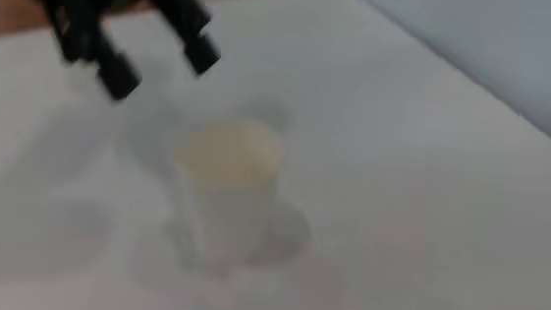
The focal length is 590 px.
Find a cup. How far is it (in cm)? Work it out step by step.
Location: (229, 162)
Edge pixels: (224, 122), (245, 260)
Apparent size = sqrt((245 - 224)^2 + (260 - 122)^2) = 140 px
True size ≈ 9.4 cm
Distance from the camera = focal length * true size / apparent size = 590 * 9.4 / 140 = 39.6 cm
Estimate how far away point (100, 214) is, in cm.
43.1
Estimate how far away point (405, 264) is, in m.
0.400
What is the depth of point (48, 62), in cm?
58.9
